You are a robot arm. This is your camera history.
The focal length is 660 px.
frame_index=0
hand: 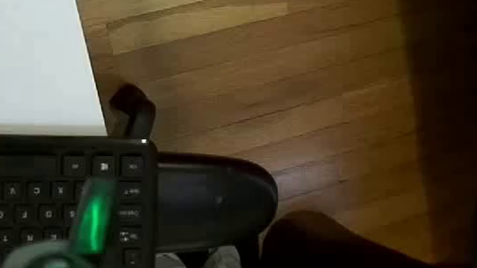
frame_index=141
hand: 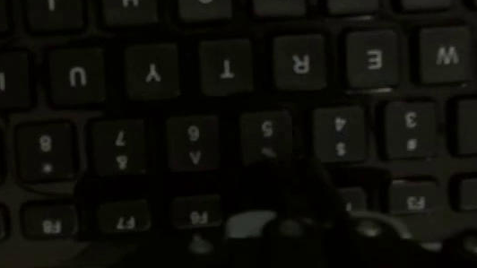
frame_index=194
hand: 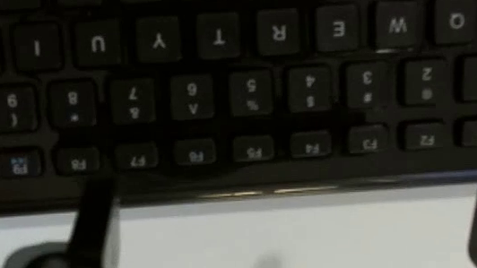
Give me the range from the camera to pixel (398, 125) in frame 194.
It's roughly 0.22 m from the lens.
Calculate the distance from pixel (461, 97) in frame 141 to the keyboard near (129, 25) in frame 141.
About 0.09 m apart.
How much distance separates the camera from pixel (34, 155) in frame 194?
I'd estimate 0.21 m.
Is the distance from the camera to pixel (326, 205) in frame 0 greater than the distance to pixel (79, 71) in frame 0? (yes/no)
yes
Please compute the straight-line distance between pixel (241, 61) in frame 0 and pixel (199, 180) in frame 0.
Roughly 0.73 m in a straight line.
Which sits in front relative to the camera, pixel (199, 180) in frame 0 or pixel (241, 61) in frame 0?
I'd say pixel (199, 180) in frame 0.
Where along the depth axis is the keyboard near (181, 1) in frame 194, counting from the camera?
0.21 m, roughly.
